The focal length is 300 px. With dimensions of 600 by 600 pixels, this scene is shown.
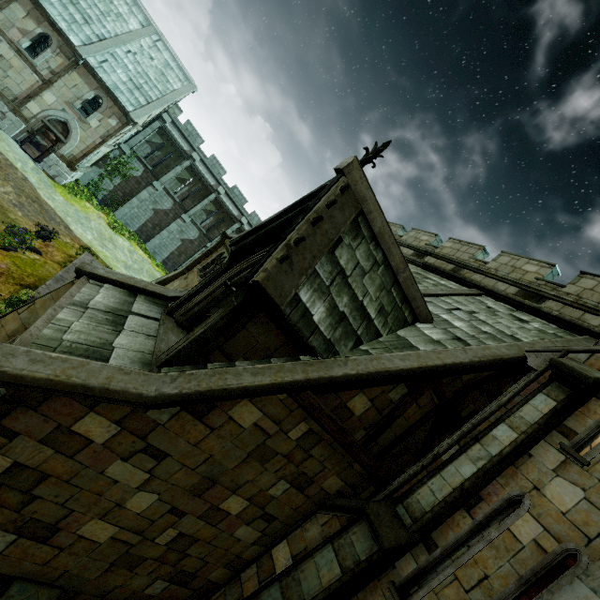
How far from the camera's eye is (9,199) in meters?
16.2

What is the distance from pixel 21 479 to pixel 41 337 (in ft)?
7.06

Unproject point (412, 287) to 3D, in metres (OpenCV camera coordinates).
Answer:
(3.00, -0.34, 7.97)

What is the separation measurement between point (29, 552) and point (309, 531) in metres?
5.35

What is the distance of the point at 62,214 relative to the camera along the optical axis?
793 inches

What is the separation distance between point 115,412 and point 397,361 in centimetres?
519

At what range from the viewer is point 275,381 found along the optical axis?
17.0 feet

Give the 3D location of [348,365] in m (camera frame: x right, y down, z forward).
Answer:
(0.95, 1.28, 5.91)

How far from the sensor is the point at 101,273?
24.4 ft

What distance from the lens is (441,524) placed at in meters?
6.09

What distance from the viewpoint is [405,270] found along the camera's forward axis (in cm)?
768

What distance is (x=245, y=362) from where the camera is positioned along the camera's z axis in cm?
589

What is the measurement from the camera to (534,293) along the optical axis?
34.8 feet

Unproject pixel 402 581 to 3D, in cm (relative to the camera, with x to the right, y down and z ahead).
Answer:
(198, 544, 579)

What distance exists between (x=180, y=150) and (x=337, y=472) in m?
30.4

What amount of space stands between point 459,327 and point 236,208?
27.8 m

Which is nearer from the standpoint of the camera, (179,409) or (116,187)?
(179,409)

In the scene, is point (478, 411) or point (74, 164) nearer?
point (478, 411)

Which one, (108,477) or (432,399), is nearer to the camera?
(108,477)

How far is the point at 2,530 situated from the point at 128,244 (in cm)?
2529

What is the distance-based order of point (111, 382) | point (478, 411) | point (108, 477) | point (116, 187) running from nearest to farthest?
point (111, 382), point (108, 477), point (478, 411), point (116, 187)

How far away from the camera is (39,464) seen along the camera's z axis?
459 cm

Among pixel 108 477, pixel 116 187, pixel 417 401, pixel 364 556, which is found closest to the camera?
pixel 108 477
